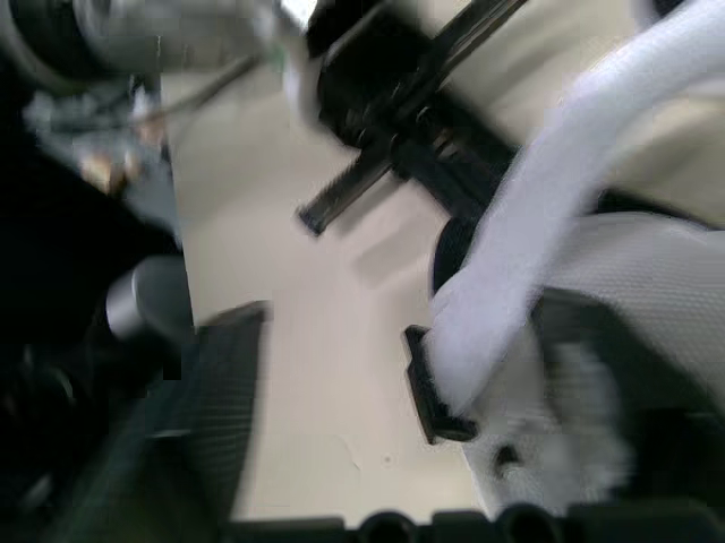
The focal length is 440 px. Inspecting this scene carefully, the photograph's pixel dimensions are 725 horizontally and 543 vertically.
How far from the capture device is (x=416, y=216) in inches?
7.94

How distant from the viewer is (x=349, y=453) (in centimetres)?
17.0

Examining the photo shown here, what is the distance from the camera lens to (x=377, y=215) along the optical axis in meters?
0.21

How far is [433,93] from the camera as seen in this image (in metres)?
0.16

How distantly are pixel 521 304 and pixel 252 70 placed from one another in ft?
0.92

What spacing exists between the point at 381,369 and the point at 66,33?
9.74 inches

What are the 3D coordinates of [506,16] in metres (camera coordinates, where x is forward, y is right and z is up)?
(0.161, 0.053, 0.097)

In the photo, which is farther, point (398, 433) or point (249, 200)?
point (249, 200)

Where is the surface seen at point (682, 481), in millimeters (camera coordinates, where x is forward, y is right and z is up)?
(64, 47, -30)

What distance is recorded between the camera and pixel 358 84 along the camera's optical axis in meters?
0.15

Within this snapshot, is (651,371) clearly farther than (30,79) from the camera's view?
No

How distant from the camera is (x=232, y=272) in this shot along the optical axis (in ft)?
0.76

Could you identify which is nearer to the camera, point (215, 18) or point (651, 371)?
point (651, 371)

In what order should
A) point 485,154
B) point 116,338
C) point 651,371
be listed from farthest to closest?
1. point 116,338
2. point 485,154
3. point 651,371

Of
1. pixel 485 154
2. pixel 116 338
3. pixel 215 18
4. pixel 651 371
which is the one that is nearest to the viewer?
pixel 651 371

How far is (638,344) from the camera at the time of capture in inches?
2.97

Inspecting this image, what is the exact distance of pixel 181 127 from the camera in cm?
30.3

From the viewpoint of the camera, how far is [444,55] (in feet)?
0.50

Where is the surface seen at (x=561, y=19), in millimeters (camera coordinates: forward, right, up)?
(215, 98, 128)

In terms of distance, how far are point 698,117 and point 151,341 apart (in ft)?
1.30

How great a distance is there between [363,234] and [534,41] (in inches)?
5.07

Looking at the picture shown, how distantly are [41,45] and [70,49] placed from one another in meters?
0.02

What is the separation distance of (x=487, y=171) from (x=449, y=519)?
11.9cm
